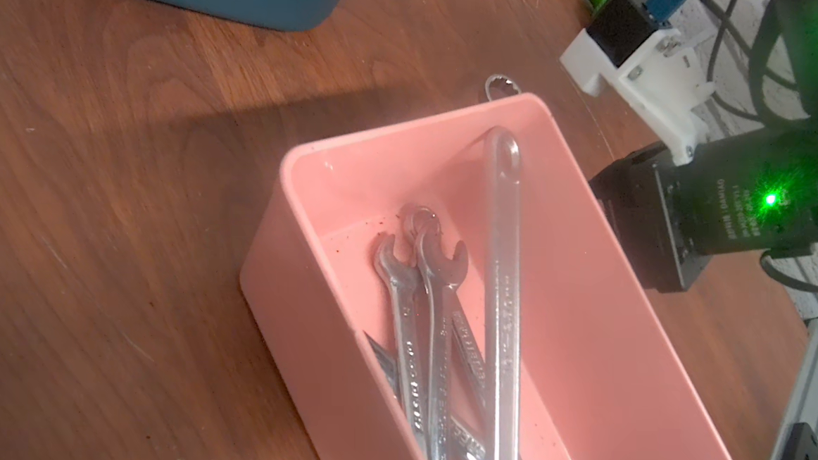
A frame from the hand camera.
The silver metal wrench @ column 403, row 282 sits twenty-five centimetres from the camera.
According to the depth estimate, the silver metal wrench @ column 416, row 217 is twenty-six centimetres from the camera.
